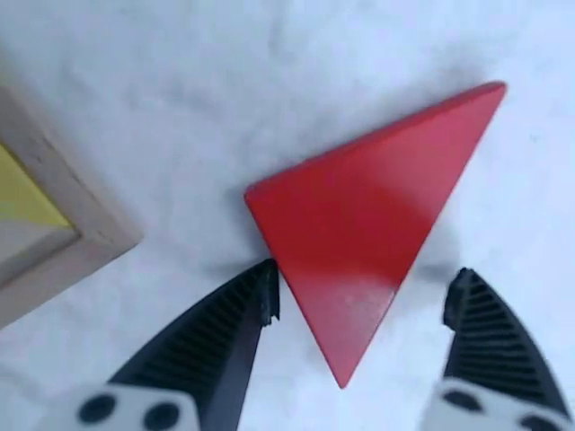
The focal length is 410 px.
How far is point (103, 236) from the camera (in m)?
0.117
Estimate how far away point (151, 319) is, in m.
0.127
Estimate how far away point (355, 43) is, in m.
0.101
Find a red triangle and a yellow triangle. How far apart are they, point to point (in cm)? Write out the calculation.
Red triangle: pixel (346, 219), depth ≈ 10.7 cm
Yellow triangle: pixel (24, 202), depth ≈ 11.3 cm
Difference in the image plane ≈ 8.8 cm
Depth difference = 11.3 − 10.7 = 0.6 cm
Straight-line distance = √(difference in the image plane² + depth difference²) = √(8.8² + 0.6²) = 8.8 cm
